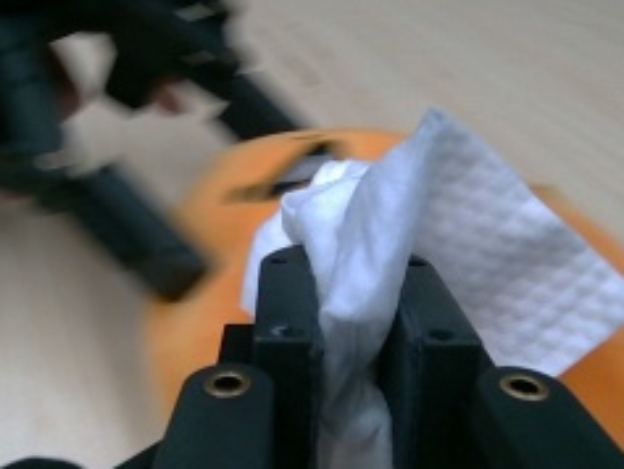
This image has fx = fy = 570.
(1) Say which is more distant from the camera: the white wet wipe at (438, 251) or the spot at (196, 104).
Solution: The spot at (196, 104)
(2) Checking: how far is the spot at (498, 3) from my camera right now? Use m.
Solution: 0.461 metres
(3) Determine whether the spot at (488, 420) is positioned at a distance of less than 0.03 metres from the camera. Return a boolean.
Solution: False
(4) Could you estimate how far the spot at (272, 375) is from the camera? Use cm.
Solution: 7.2 centimetres
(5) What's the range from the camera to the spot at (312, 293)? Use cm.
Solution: 8.5 centimetres
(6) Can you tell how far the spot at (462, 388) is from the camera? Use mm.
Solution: 73 millimetres
